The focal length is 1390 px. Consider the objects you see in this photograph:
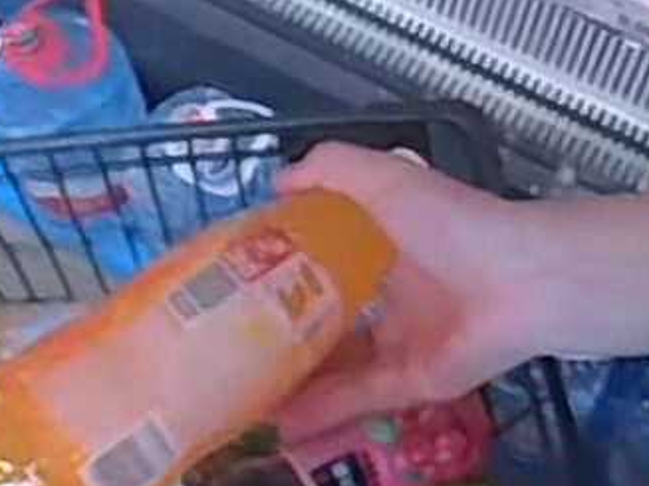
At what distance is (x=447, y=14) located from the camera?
1.23 meters

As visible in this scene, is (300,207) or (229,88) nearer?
(300,207)

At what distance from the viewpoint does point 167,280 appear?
1.621 ft

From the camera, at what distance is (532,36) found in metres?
1.20

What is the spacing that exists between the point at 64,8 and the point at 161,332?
816 millimetres

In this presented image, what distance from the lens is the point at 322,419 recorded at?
0.52 m

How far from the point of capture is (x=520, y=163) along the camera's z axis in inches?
45.69

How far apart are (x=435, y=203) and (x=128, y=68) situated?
876 mm

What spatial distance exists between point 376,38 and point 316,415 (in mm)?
723

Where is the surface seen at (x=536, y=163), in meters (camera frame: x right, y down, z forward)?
(0.178, -0.066, 1.159)

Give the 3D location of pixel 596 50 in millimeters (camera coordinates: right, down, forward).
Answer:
(233, -165, 1174)

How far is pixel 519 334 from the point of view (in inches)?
18.76

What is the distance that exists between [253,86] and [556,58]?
271 mm

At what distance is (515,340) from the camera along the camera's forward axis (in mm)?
477

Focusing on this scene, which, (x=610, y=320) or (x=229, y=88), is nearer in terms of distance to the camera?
(x=610, y=320)

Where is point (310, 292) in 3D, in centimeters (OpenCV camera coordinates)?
(-0.5, 1.7, 49.4)

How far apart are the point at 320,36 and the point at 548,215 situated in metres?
0.75

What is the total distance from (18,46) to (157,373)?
78.6cm

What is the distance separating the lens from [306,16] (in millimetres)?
1208

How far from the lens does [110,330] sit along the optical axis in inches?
19.03
